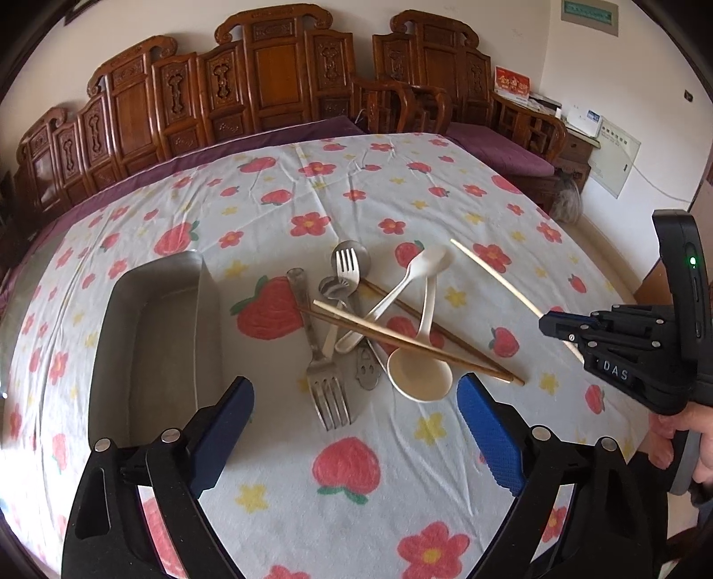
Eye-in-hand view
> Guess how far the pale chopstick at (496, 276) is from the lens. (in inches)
Approx. 11.6 in.
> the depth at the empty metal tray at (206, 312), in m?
Approx. 0.217 m.
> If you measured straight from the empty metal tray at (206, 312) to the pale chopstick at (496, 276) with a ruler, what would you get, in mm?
Approx. 312 mm.
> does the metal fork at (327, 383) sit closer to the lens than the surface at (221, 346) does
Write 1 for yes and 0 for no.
1
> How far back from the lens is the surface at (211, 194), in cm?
Approx. 41.8 cm.
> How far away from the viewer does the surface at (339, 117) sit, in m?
Approx. 1.031 m.
